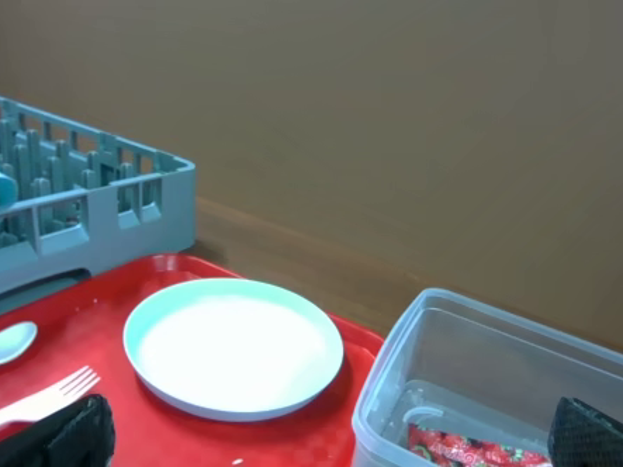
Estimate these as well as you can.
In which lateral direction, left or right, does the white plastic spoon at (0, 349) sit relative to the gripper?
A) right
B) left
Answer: B
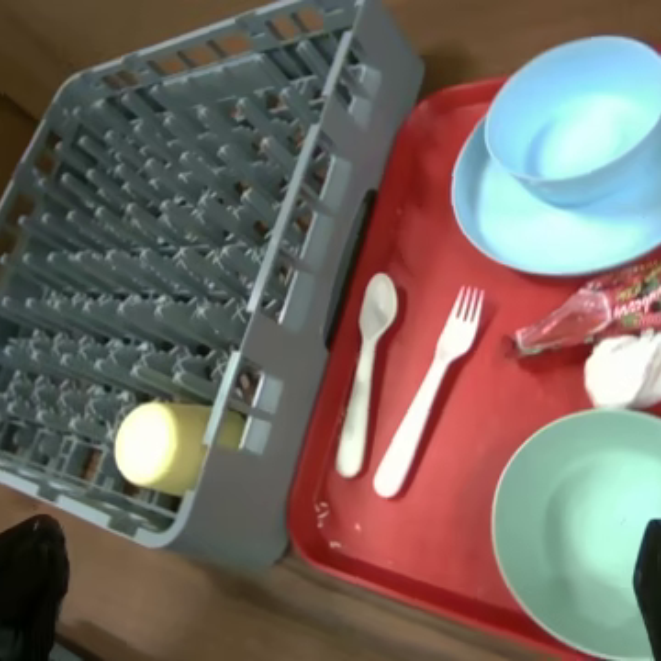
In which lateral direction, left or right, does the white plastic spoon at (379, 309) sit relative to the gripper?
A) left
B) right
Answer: B
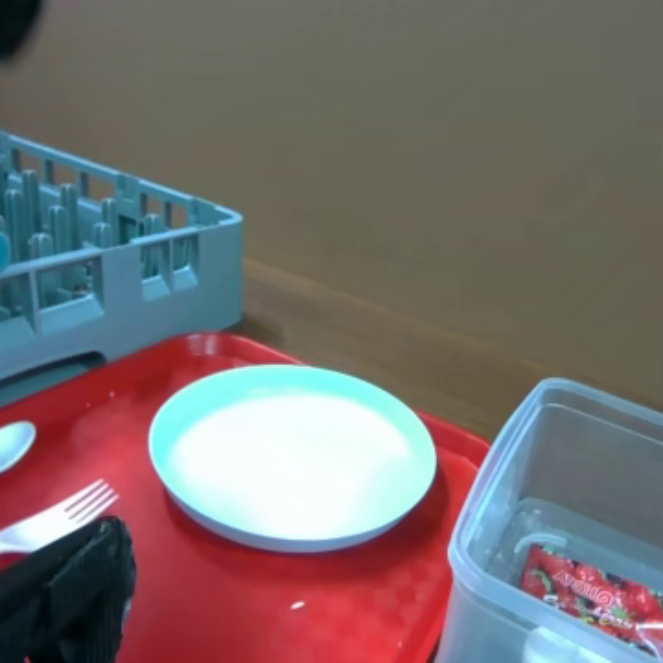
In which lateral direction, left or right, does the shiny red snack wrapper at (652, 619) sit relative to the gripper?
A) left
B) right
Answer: B
